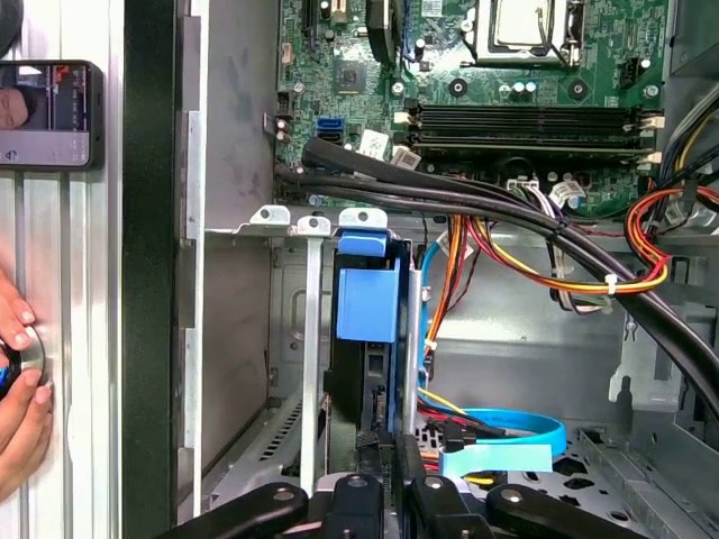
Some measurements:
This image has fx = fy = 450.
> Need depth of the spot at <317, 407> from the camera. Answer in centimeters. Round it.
About 17 centimeters
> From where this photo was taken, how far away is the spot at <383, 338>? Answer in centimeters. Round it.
About 16 centimeters
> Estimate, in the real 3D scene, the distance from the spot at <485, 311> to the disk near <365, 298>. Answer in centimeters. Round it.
About 17 centimeters
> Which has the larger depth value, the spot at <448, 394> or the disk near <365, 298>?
The spot at <448, 394>
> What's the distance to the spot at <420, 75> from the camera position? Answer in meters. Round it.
About 0.29 meters
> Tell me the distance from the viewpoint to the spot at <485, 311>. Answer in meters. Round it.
About 0.31 meters
